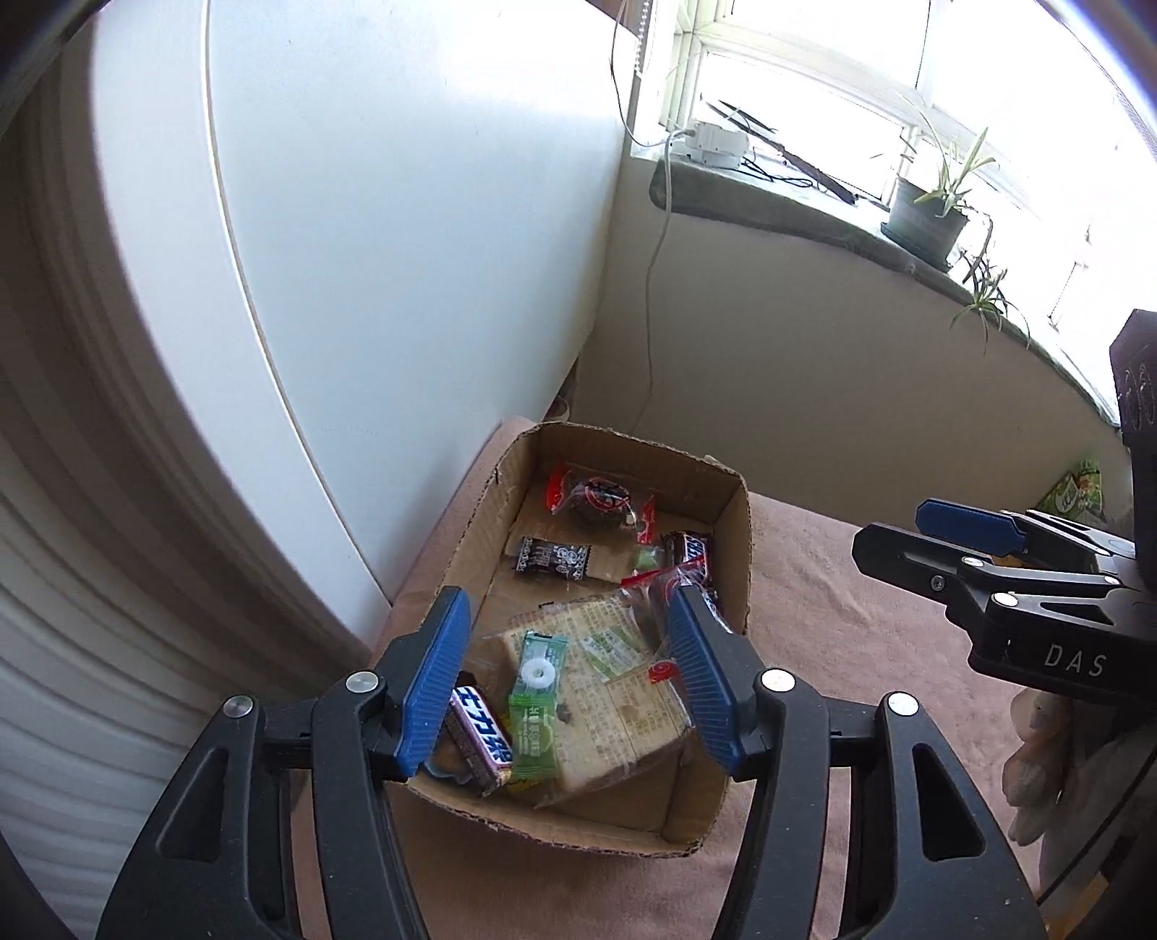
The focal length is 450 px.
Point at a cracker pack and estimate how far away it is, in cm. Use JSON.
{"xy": [615, 695], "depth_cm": 22.3}
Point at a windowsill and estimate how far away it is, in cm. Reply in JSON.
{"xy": [796, 210], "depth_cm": 49.5}
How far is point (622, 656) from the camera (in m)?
0.239
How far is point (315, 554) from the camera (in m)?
0.178
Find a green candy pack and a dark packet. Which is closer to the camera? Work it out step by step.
Green candy pack: pixel (536, 695), depth ≈ 21.6 cm
Dark packet: pixel (554, 557), depth ≈ 30.3 cm
Depths: 21.6 < 30.3
Closer to the camera: green candy pack
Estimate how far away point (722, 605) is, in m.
0.275
